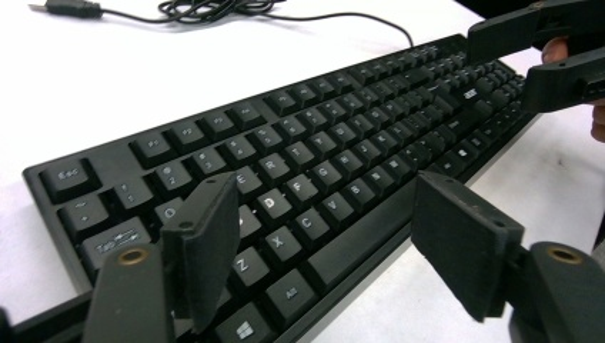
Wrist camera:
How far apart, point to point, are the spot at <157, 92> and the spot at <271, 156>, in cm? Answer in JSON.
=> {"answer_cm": 10.1}
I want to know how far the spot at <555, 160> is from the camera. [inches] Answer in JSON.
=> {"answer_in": 11.3}
